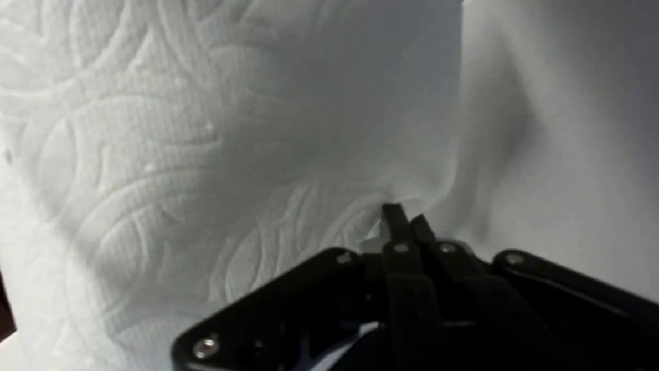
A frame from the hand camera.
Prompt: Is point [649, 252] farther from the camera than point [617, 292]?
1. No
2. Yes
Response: 2. Yes

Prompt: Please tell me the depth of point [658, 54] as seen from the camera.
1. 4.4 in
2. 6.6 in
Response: 2. 6.6 in

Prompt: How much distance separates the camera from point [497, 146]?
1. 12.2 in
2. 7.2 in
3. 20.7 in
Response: 2. 7.2 in

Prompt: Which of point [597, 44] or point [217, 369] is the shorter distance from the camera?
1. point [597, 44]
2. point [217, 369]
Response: 2. point [217, 369]

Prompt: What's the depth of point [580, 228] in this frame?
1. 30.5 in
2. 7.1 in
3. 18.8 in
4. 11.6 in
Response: 2. 7.1 in

